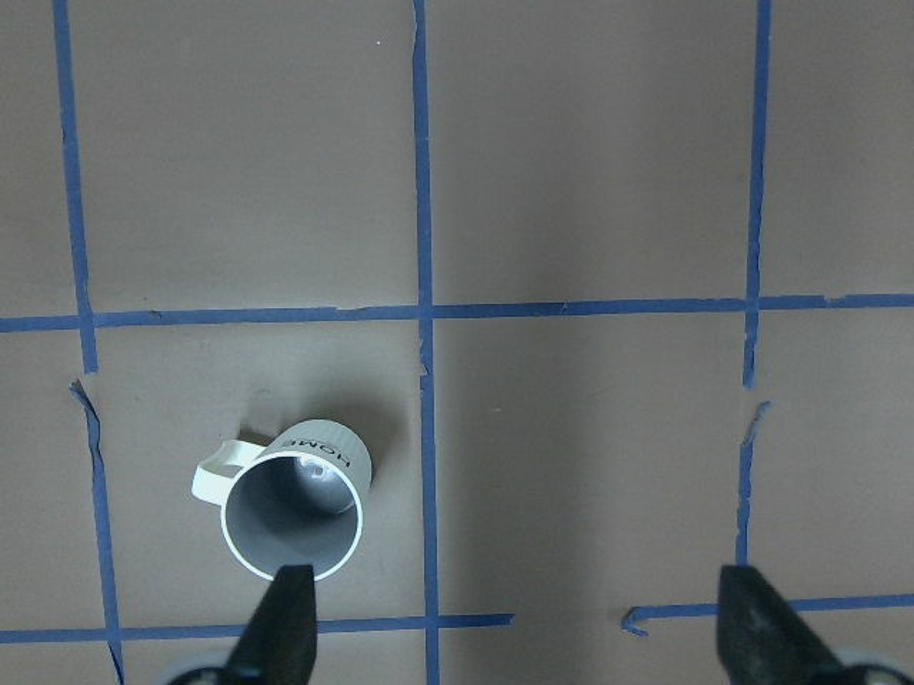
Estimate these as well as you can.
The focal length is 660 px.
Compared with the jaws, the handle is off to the left.
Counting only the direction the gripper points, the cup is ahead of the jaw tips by 319 mm.
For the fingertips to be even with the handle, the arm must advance 254 mm.
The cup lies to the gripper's left.
